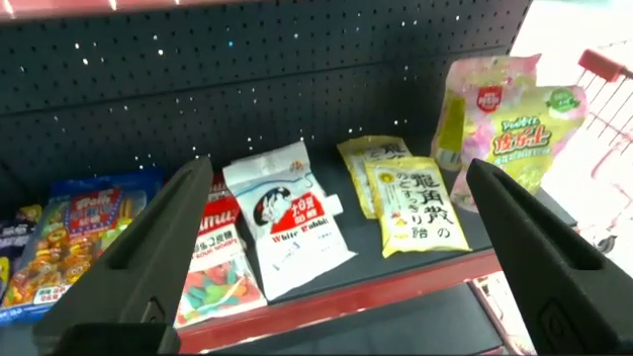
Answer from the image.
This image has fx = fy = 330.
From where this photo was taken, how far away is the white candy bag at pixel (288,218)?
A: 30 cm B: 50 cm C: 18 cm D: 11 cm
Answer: B: 50 cm
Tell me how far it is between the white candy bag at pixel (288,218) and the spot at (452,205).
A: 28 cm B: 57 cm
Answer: A: 28 cm
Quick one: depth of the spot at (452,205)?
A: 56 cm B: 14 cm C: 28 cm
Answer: A: 56 cm
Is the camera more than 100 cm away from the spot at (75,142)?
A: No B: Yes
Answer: A: No
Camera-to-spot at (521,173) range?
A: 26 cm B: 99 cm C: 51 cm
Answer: C: 51 cm
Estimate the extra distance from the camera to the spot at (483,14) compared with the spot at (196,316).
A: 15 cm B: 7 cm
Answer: A: 15 cm
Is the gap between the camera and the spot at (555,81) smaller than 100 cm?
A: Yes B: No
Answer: A: Yes
